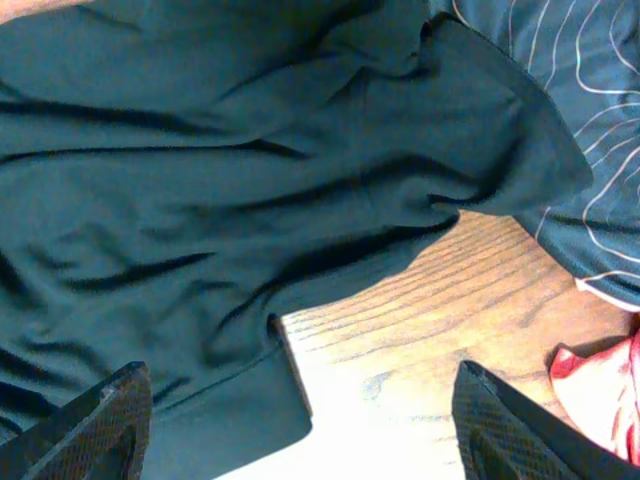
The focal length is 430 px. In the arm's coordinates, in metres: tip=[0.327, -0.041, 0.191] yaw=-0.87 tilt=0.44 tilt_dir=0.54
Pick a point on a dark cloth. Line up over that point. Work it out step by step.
Dark cloth: pixel (172, 166)
Where the gripper would land: (279, 290)
Offset right in the picture ~ -0.072 m
Offset up in the picture ~ 0.084 m
Picture right, in the arm's axes = (cos(yaw), sin(yaw)) = (cos(-0.87), sin(-0.87)) = (0.645, -0.764)
Picture up, in the arm's axes = (-sin(yaw), cos(yaw)) = (0.764, 0.645)
Move = offset right * picture right + offset up * picture up = -0.072 * (0.645, -0.764) + 0.084 * (0.764, 0.645) = (0.018, 0.109) m
Target = tip + move = (0.327, -0.041) + (0.018, 0.109) = (0.345, 0.068) m
Distance to move = sqrt(0.018**2 + 0.109**2) = 0.110 m
Lined up to begin with (within 0.02 m)? 0.110 >= 0.02, so no
